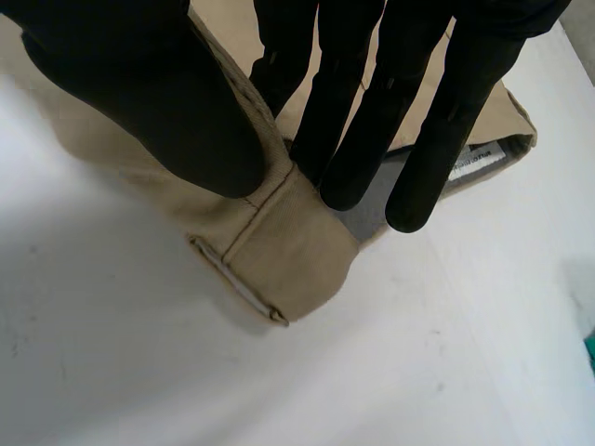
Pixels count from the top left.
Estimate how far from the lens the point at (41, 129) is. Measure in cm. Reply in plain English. In camera coordinates, the point at (41, 129) has a depth of 16.0 cm.
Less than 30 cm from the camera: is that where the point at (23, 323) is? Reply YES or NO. YES
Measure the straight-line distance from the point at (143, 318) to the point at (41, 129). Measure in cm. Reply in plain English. A string stretched from the point at (143, 318) to the point at (41, 129) would measure 9.5 cm.
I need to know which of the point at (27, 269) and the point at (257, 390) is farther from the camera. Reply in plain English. For the point at (27, 269) versus the point at (257, 390), the deeper object is the point at (257, 390).
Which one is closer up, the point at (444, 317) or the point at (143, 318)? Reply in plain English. Of the point at (444, 317) and the point at (143, 318), the shallower in depth is the point at (143, 318).
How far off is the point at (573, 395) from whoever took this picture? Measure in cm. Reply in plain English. The estimated depth of the point at (573, 395) from the camera is 29.2 cm.
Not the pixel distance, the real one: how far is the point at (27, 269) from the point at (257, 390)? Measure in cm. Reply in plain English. The point at (27, 269) and the point at (257, 390) are 11.1 cm apart.
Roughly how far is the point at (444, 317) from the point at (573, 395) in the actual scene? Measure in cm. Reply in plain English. distance from the point at (444, 317) to the point at (573, 395) is roughly 15.0 cm
